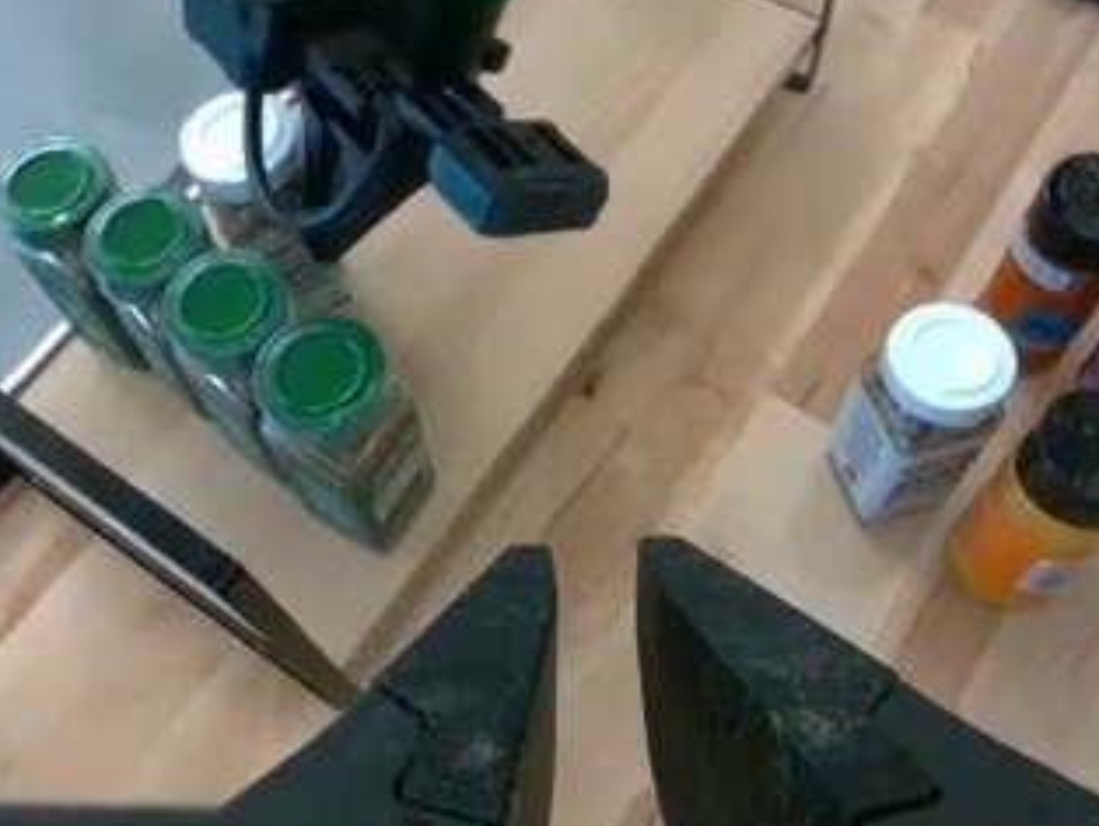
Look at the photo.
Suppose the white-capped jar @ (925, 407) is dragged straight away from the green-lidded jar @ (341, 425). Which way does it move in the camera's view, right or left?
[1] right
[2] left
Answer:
[1] right
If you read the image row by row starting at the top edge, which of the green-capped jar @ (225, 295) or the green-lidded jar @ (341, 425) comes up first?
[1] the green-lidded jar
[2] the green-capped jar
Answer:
[2] the green-capped jar
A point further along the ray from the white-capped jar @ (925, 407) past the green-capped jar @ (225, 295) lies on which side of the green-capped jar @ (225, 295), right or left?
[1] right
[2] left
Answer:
[2] left
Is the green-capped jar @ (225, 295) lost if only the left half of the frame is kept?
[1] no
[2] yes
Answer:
[1] no
